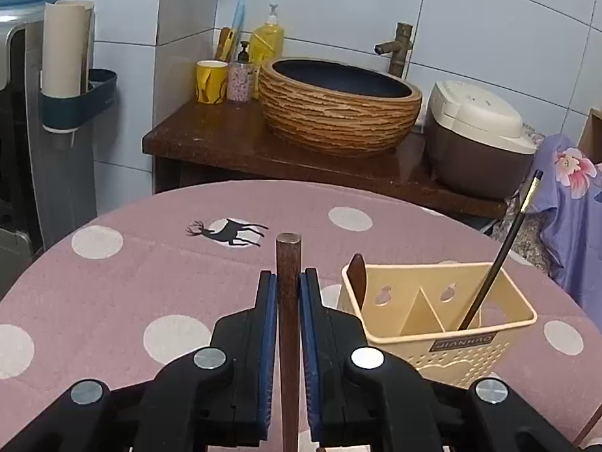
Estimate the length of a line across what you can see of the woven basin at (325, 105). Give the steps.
Actual size ~ 34.4 cm
Edge pixels: (258, 90), (412, 126)
Apparent size = sqrt((412 - 258)**2 + (126 - 90)**2) = 158 px
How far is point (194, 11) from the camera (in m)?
0.94
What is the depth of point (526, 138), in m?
0.72
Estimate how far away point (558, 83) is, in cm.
106.3
